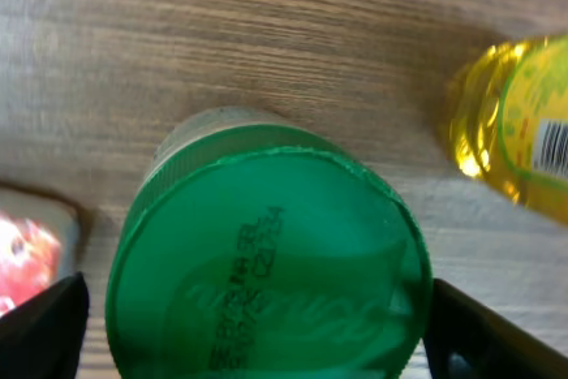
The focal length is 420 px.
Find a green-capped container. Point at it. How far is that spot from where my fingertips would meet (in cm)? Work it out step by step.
Where the fingertips would meet: at (252, 298), depth ≈ 9.5 cm
Green-capped container: at (271, 285), depth ≈ 8.0 cm
Forward = object depth - fingertip depth = 8.0 - 9.5 = -1.5 cm
Right of the fingertips ≈ 0.4 cm
Down from the fingertips ≈ -0.8 cm
Distance = sqrt(forward^2 + right^2 + down^2) = sqrt((-1.5)^2 + 0.4^2 + (-0.8)^2) = 1.7 cm
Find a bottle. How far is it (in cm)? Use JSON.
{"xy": [560, 123], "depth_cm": 12.2}
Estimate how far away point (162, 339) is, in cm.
8.0
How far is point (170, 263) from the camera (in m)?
0.08
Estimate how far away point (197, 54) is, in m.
0.15
